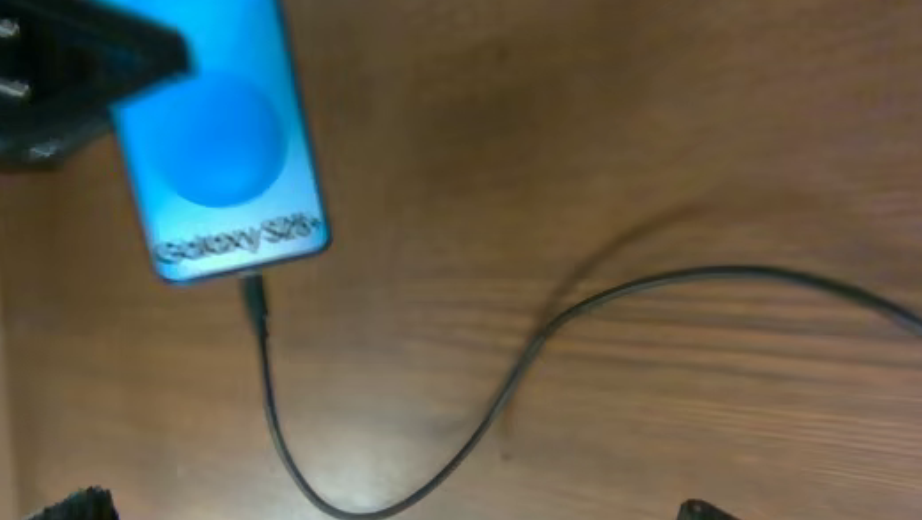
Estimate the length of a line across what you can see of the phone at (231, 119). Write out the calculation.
Actual size ≈ 7.6 cm
Edges: (123, 144), (298, 104)
Size in pixels = √((298 - 123)² + (144 - 104)²) = 180 px
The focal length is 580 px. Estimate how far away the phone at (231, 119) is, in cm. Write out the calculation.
Depth = focal length · actual size / size in pixels = 580 · 7.6 / 180 = 24.5 cm
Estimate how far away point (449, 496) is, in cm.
33.3
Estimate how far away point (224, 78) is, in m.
0.242
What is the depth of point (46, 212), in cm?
69.2
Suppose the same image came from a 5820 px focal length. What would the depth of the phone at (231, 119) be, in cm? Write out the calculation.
Depth = focal length · actual size / size in pixels = 5820 · 7.6 / 180 = 245.7 cm
